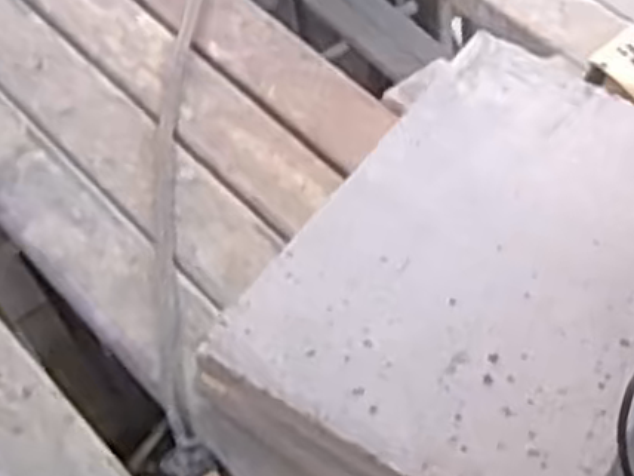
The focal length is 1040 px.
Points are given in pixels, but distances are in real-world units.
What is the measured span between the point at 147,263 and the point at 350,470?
0.282 m

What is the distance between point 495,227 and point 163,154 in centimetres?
35.2

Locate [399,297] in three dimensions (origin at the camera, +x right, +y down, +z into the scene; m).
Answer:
(0.056, 0.040, 0.691)

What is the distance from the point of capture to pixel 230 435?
0.755 meters

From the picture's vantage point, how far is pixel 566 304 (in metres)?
0.683

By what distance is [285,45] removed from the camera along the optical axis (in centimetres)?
101.3

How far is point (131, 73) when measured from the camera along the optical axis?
1023 mm

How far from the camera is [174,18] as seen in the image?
3.508 feet

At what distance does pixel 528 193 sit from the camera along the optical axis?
0.735 m

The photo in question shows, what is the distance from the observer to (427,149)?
768 mm

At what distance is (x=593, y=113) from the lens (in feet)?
2.528

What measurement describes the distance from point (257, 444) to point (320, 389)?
117 millimetres

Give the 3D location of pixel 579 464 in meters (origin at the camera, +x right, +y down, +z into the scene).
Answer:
(0.162, 0.140, 0.618)

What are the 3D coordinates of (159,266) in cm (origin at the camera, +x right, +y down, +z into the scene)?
(-12.1, 2.4, 87.2)

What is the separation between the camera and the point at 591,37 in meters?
0.971
